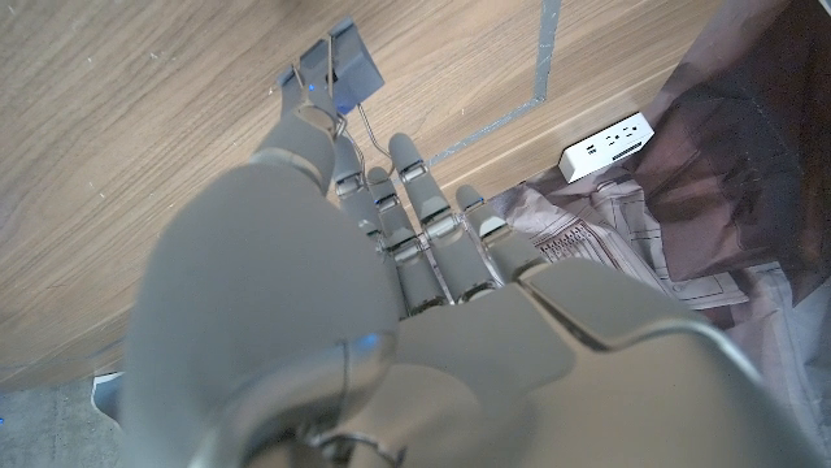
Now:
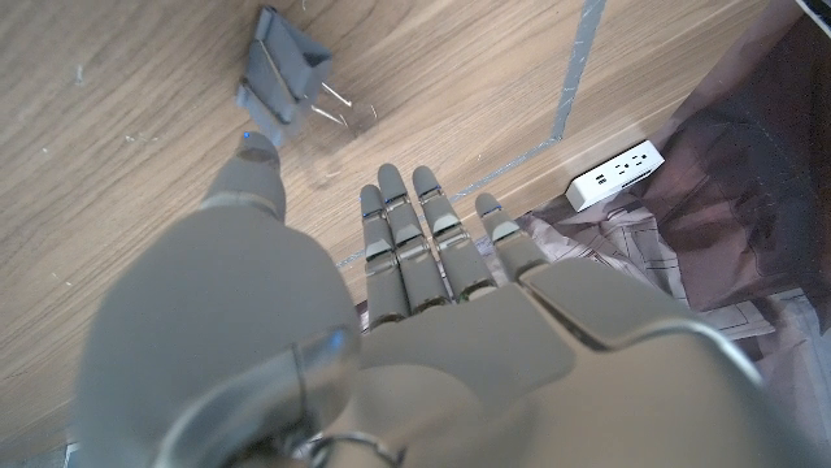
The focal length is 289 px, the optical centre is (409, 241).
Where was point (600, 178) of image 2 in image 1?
[590, 149]
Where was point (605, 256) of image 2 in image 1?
[591, 225]
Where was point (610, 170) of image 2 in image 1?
[600, 141]
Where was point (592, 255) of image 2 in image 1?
[579, 223]
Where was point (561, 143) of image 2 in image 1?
[547, 105]
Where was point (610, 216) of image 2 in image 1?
[600, 187]
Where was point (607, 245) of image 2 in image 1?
[594, 214]
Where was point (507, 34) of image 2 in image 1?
out of view
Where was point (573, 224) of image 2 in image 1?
[564, 195]
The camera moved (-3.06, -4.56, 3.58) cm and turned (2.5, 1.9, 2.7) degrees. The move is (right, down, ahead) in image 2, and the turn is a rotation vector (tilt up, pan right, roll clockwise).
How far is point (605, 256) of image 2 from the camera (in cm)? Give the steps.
Match in image 1: (591, 225)
Lens distortion: small
With the camera's turn undone = (591, 225) rotated by (-2.5, -1.9, -2.7) degrees = (577, 230)
Shift in x = 577 - 605 = -28 px
Pixels from centre = 577 - 409 = 168 px
Depth = (focal length · move right - pixels from centre · move ahead) / shift = (289 · (-3.06) - 168 · 3.58) / (-28) = (-884.34 - 601.44) / (-28) = -1485.78 / (-28) = 53.1 cm
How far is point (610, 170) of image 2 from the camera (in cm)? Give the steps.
Match in image 1: (600, 141)
Lens distortion: small, but non-square pixels can throw off triangulation
Estimated depth ≈ 51.8 cm
